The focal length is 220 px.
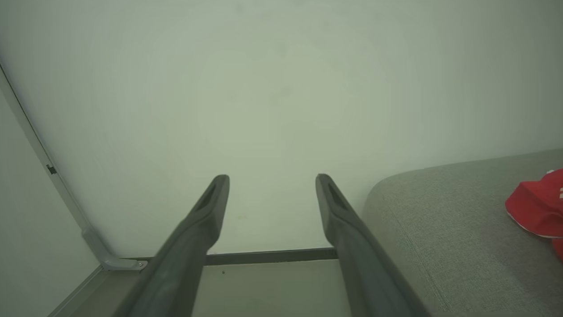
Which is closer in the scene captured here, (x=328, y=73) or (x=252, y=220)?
(x=328, y=73)

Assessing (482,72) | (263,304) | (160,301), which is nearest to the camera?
(160,301)

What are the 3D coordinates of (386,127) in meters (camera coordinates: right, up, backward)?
(0.254, 0.074, -0.533)

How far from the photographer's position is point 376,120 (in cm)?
53.0

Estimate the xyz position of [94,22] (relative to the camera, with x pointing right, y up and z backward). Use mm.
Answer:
(-458, 335, -537)

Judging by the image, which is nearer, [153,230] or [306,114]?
[306,114]

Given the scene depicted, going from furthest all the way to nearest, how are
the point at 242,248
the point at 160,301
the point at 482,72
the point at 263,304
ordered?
1. the point at 242,248
2. the point at 263,304
3. the point at 482,72
4. the point at 160,301

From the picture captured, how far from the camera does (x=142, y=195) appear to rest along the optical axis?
0.725 meters

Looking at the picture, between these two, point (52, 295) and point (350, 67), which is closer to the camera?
point (350, 67)

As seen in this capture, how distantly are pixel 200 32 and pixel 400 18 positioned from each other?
0.429 meters

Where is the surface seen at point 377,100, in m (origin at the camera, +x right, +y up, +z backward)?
(0.223, 0.133, -0.515)

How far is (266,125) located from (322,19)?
0.262m

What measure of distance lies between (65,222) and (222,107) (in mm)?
717

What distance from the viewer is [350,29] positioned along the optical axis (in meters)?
0.471

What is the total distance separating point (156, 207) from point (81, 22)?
1.788 ft

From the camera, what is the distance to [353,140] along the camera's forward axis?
55.7 cm

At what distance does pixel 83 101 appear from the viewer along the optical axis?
0.631m

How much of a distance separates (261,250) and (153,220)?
39.5cm

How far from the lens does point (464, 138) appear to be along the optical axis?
510 mm

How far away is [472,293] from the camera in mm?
224

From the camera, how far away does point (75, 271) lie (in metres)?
0.719

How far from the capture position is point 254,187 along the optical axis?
65.2 cm

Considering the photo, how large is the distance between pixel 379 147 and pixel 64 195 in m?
1.043
